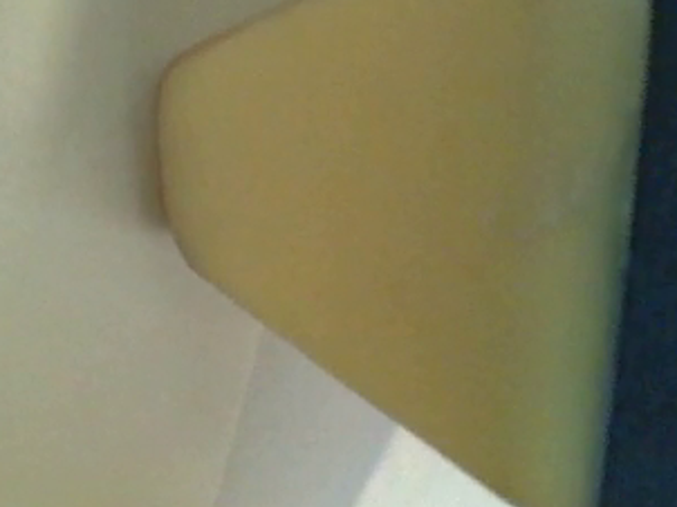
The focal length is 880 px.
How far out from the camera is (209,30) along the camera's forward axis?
0.074 metres

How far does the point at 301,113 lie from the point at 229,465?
1.60 inches

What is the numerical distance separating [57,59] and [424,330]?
3.5 centimetres

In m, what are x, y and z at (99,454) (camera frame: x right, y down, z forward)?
(-0.021, 0.017, 0.073)

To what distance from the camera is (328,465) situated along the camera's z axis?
0.093 m

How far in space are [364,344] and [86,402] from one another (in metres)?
0.028

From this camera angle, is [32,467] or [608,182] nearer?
[608,182]

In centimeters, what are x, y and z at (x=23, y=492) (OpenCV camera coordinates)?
(-2.6, 2.0, 6.9)

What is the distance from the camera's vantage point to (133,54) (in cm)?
7.0

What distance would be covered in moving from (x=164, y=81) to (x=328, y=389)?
0.124 ft

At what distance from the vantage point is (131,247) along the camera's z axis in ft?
0.237

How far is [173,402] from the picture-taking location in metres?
0.078

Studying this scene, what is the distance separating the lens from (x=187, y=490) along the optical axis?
0.081 meters

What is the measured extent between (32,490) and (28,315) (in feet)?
0.050

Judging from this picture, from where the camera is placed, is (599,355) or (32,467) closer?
(599,355)

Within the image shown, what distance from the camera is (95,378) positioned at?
7.2 centimetres

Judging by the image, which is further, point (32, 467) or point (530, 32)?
point (32, 467)

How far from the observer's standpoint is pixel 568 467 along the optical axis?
1.91 inches

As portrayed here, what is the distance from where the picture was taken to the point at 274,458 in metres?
0.088

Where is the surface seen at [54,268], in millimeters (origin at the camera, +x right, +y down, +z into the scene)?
(-22, 1, 68)
